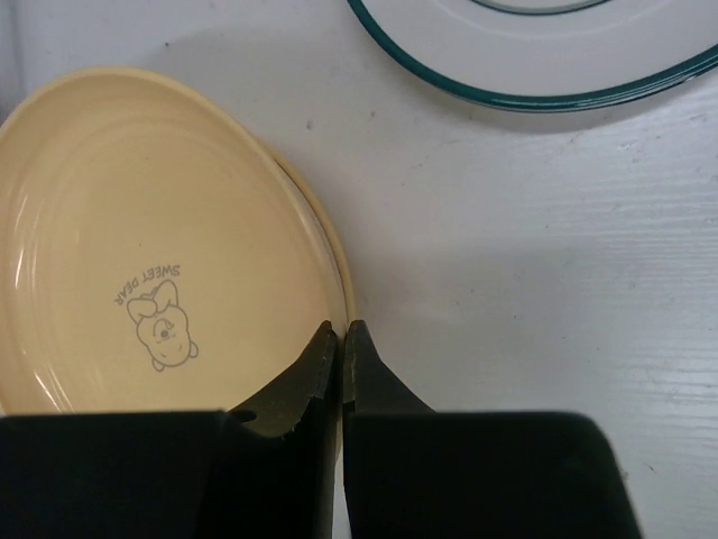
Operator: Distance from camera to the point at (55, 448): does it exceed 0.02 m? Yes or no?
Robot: yes
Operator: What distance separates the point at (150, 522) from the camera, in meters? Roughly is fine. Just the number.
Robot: 0.03
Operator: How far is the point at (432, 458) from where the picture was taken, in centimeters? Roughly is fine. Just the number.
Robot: 3
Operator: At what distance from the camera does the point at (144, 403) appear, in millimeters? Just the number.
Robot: 195
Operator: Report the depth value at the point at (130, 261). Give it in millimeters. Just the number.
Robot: 188
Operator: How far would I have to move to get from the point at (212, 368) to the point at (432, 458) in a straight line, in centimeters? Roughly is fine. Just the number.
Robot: 17
